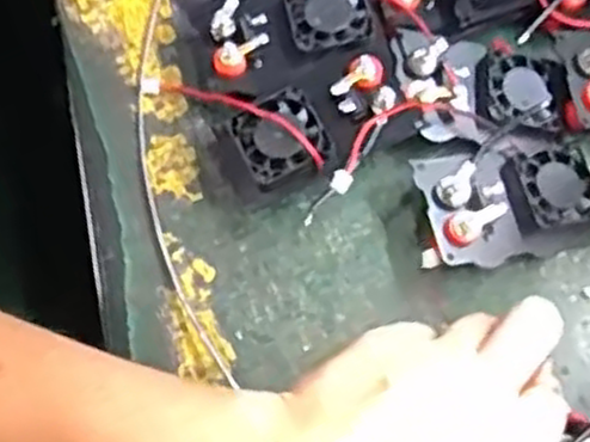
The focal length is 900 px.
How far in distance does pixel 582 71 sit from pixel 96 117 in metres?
0.247

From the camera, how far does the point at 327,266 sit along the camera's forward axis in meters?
0.437

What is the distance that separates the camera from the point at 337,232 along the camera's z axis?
0.443 meters

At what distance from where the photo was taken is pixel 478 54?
1.528 ft

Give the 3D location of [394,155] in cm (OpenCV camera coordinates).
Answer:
(5.0, -3.3, 45.8)

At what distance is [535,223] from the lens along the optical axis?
0.429 metres

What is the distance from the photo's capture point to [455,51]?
18.22 inches

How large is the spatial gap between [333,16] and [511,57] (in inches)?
3.66

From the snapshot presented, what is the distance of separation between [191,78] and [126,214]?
0.262ft

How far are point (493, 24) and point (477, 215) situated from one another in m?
0.111

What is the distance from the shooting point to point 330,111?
0.432m

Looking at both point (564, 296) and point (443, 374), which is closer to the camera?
point (443, 374)

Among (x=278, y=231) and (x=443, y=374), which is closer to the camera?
(x=443, y=374)

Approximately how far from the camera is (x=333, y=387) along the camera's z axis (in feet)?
1.061

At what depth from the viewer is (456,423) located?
324 millimetres

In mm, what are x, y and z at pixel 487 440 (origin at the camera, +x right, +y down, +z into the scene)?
(70, 80, 326)

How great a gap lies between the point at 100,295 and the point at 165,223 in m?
0.047

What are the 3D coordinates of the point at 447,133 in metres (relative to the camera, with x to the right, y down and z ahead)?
(0.075, -0.043, 0.449)

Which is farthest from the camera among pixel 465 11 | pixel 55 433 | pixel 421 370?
pixel 465 11

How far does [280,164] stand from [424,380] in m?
0.138

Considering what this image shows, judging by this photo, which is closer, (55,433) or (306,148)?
(55,433)

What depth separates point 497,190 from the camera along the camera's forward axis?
1.401 feet

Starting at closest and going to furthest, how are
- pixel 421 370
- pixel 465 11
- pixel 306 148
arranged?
1. pixel 421 370
2. pixel 306 148
3. pixel 465 11
